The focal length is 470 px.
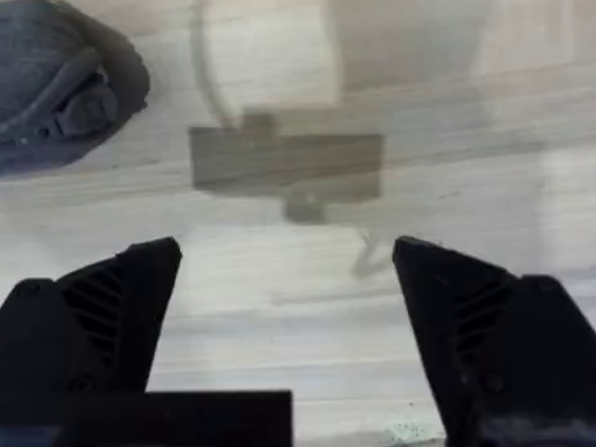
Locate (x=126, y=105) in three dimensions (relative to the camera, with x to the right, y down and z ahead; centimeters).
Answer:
(-9.6, -6.6, 26.2)

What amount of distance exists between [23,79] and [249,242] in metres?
0.152

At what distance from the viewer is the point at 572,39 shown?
0.231 metres

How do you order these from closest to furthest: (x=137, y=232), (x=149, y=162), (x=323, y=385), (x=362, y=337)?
(x=149, y=162) < (x=137, y=232) < (x=362, y=337) < (x=323, y=385)

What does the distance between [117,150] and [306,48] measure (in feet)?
0.409

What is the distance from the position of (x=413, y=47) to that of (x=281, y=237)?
13.2 centimetres

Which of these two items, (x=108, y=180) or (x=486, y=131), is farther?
(x=108, y=180)

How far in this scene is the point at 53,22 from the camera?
0.715ft

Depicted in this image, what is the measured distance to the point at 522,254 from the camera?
0.288m

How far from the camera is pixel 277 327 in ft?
1.079

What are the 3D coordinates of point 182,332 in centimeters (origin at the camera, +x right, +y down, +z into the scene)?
(-8.3, 7.8, 33.7)

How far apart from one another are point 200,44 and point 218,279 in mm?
148

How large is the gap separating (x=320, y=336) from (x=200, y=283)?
0.091m

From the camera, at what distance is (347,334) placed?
32.7 cm

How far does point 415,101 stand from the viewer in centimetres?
25.0

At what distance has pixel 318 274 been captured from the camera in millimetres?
305

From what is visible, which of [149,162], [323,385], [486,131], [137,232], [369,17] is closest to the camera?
[369,17]

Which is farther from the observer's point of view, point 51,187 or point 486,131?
point 51,187

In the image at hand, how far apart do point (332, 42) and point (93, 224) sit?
18.5cm

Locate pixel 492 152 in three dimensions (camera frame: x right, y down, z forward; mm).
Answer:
(106, -39, 260)

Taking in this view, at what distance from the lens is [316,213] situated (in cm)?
28.5

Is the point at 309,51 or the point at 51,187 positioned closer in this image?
the point at 309,51

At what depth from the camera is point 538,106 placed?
0.812ft
